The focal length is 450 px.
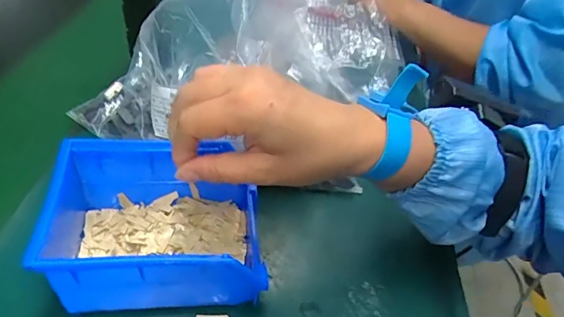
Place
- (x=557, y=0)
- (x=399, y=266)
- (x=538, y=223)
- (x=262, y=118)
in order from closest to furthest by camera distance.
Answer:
(x=262, y=118) < (x=538, y=223) < (x=399, y=266) < (x=557, y=0)

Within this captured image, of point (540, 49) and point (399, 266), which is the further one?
point (540, 49)

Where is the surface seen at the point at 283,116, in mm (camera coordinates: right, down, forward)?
(1, -23, 245)

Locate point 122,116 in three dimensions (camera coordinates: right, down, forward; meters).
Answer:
(-0.151, -0.040, 0.430)

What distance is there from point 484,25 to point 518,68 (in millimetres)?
101

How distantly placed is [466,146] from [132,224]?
24.8 cm

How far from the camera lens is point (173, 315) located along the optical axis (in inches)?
12.08

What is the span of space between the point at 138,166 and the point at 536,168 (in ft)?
0.954

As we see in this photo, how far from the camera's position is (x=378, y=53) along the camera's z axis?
0.445m

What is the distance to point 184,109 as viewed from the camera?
258mm

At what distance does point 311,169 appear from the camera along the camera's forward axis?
0.261 metres

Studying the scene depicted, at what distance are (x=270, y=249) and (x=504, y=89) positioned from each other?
14.91 inches

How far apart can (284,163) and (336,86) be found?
182mm

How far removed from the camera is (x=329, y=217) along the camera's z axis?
38.5 centimetres

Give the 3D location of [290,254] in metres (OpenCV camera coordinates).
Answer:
(0.007, 0.077, 0.360)

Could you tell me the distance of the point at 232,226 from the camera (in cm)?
35.3

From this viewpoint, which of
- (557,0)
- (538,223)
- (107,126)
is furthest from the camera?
(557,0)

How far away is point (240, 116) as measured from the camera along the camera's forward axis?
0.240 m

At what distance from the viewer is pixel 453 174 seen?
28.9 cm

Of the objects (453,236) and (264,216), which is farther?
(264,216)

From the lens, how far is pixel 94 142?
320 millimetres

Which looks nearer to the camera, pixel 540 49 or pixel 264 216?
pixel 264 216

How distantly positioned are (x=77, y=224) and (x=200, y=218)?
92 millimetres
